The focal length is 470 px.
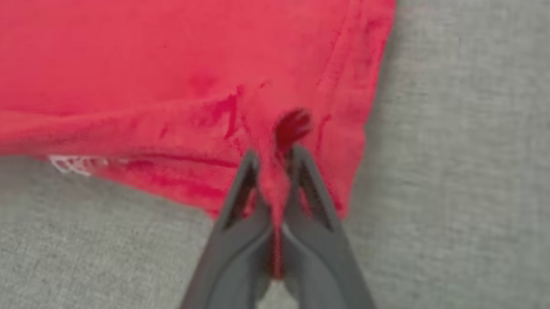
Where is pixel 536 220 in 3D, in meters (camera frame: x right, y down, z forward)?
(0.077, 0.019, 0.139)

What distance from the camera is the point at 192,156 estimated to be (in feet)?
0.499

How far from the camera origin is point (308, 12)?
168 millimetres

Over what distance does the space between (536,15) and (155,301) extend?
163mm

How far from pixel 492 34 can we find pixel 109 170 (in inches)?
5.69

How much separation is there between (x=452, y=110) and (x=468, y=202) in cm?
3.1

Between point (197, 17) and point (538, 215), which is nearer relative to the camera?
point (538, 215)

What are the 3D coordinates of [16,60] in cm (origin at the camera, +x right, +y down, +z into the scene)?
(-10.7, -3.9, 19.0)

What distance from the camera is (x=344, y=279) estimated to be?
0.237ft

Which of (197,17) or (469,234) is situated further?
(197,17)

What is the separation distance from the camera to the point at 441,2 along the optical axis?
0.565 ft

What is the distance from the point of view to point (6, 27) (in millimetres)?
199

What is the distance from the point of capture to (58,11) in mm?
198

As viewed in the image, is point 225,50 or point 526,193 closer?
point 526,193

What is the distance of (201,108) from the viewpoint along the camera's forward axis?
14.9cm

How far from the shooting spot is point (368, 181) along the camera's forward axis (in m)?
0.151

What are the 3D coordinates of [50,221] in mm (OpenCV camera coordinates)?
(-80, 24, 167)

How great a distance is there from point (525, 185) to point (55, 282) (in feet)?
0.511

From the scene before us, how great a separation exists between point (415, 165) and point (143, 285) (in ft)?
0.314

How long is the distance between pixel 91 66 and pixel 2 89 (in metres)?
0.039

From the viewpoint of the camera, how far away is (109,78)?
17.7 cm
